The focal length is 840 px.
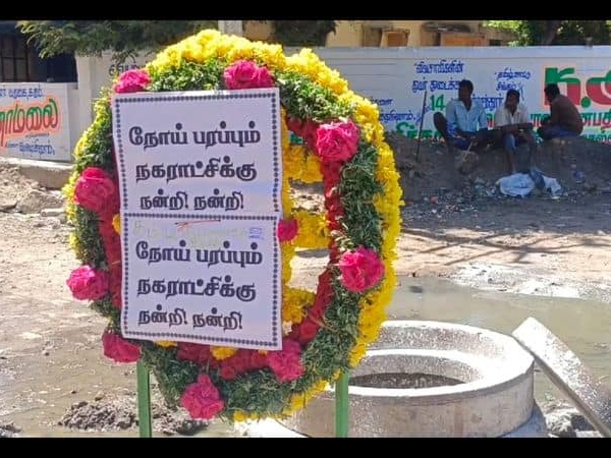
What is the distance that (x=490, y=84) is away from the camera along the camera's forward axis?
14.9 metres

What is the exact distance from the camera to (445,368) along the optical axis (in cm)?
522

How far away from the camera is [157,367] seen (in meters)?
3.88

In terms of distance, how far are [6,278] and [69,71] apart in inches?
480

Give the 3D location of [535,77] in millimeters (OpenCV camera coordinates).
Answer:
(4095, -2698, 14891)

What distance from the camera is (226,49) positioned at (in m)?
3.76

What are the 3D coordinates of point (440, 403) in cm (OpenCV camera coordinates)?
(68, 88, 420)

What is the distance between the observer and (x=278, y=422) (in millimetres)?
4666

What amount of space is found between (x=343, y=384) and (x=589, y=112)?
1253 cm

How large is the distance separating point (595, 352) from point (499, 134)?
755 centimetres

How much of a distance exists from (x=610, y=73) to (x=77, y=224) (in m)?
13.0

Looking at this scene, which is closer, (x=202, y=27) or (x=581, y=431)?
(x=581, y=431)

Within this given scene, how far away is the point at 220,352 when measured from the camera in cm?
377

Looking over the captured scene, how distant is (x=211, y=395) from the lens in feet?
12.3

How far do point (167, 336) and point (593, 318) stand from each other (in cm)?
478

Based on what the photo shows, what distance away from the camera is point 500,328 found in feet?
23.3

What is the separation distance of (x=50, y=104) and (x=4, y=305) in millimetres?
7605

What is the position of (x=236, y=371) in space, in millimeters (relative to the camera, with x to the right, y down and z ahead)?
(-307, 640, 3787)

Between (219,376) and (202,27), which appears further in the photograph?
(202,27)

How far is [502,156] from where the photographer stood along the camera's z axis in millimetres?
13583

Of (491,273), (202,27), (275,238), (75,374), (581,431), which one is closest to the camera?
(275,238)

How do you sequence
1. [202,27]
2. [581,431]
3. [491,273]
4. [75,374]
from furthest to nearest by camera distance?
[202,27] > [491,273] > [75,374] > [581,431]

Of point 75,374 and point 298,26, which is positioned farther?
point 298,26
